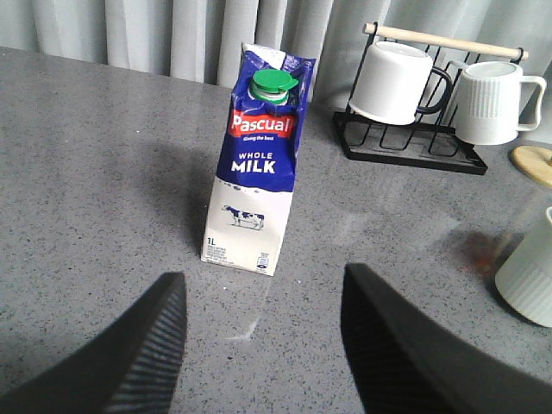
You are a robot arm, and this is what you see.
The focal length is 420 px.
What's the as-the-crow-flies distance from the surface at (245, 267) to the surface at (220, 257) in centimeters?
2.7 centimeters
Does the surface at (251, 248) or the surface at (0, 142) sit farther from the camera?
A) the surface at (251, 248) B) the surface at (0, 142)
B)
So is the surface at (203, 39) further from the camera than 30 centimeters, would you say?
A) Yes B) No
A)
